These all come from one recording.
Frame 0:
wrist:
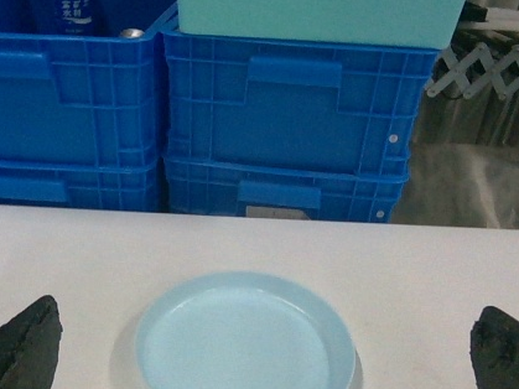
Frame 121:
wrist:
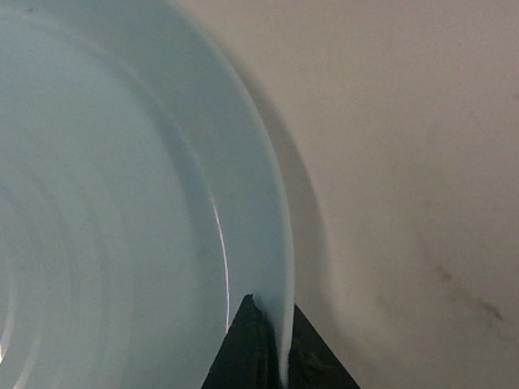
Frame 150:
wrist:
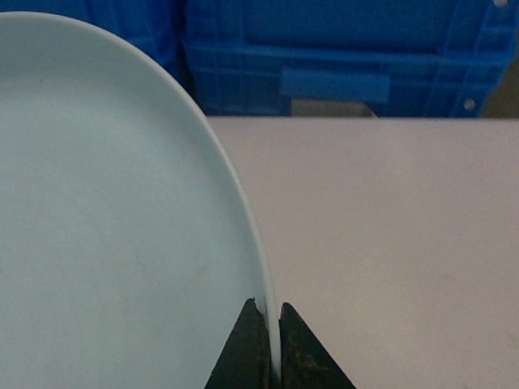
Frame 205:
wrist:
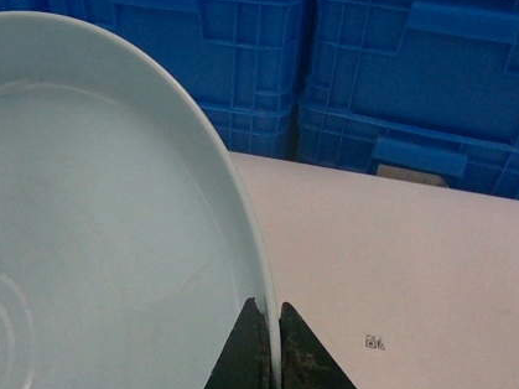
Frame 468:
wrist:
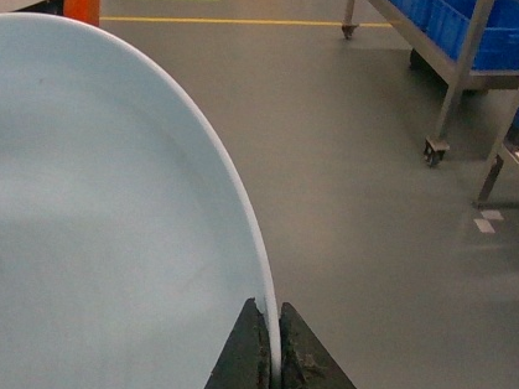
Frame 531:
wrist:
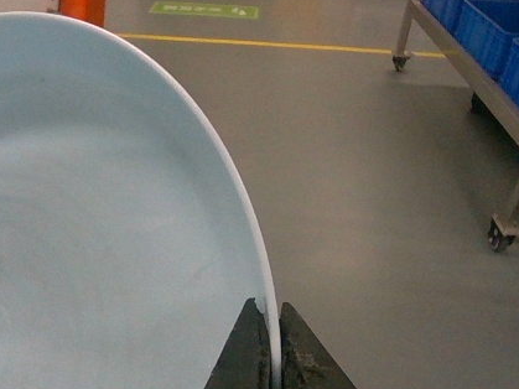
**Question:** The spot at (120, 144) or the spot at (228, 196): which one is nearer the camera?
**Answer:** the spot at (228, 196)

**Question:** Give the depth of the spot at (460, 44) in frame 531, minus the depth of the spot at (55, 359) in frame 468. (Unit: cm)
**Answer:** 196.1 centimetres

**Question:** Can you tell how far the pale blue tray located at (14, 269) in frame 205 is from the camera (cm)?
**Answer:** 13.0 centimetres

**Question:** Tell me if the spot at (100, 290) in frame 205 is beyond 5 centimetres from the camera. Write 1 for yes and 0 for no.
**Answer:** 1

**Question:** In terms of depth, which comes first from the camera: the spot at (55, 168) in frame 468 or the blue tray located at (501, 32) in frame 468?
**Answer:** the spot at (55, 168) in frame 468

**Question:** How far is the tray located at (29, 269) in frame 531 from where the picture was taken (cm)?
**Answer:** 13.1 centimetres

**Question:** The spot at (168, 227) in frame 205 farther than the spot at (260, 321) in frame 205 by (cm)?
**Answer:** 3.0 centimetres

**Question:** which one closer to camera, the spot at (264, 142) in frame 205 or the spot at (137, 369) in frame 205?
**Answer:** the spot at (137, 369) in frame 205

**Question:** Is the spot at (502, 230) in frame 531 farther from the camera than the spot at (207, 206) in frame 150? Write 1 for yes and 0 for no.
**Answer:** 1

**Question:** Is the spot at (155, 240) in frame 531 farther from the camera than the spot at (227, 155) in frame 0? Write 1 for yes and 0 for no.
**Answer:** 0

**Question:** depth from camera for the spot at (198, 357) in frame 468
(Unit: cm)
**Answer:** 10.9 centimetres

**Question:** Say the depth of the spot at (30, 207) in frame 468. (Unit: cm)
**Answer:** 13.4 centimetres

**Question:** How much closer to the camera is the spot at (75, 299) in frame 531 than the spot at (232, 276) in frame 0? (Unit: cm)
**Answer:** 37.9 centimetres

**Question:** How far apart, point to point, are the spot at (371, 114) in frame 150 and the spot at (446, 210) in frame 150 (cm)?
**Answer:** 15.2 centimetres

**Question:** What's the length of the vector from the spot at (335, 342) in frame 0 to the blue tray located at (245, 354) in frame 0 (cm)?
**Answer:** 8.2 centimetres

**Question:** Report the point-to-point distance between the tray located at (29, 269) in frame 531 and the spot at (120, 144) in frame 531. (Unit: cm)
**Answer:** 4.3 centimetres

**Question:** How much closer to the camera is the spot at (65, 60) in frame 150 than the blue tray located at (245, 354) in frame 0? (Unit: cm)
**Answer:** 30.0 centimetres

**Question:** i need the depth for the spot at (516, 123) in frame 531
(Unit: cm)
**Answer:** 158.8 centimetres

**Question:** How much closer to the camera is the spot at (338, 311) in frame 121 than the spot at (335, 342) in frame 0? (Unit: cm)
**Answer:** 33.5 centimetres

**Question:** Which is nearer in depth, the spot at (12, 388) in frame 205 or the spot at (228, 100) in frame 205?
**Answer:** the spot at (12, 388) in frame 205

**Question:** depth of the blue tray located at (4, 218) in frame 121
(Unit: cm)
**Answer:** 10.7 centimetres

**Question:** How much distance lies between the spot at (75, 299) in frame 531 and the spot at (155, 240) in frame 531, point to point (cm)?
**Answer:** 2.6 centimetres

